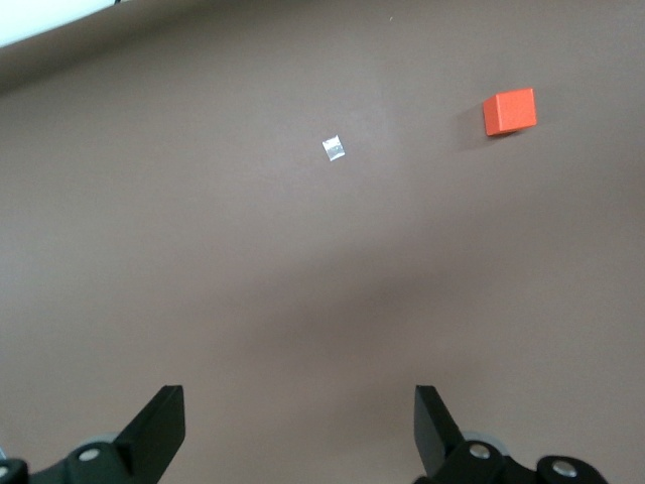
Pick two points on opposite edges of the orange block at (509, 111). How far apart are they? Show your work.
Actual span: about 5.1 cm
Opposite edges: (506, 92), (513, 131)
Span in the image = sqrt((513 - 506)^2 + (131 - 92)^2) = 40 px
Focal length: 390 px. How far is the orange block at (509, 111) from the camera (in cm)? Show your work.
Distance = focal length * actual span / span in the image = 390 * 5.1 / 40 = 49.7 cm
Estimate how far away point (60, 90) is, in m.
0.56
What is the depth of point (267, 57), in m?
0.55
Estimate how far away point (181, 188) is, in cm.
57.4
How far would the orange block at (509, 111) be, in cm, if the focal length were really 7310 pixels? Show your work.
Distance = focal length * actual span / span in the image = 7310 * 5.1 / 40 = 932.0 cm
